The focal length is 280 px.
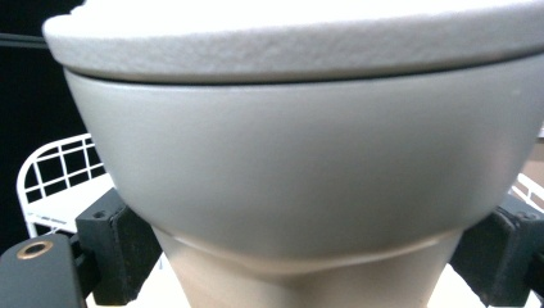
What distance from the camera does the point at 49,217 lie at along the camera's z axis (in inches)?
9.91

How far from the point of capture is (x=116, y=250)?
0.224 feet

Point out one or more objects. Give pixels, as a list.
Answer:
- container (302, 173)

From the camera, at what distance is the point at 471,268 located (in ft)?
0.24

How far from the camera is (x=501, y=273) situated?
65 mm

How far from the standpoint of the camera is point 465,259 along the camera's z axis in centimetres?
7.4

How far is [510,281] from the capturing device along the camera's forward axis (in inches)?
2.58

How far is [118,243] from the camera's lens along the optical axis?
6.8cm
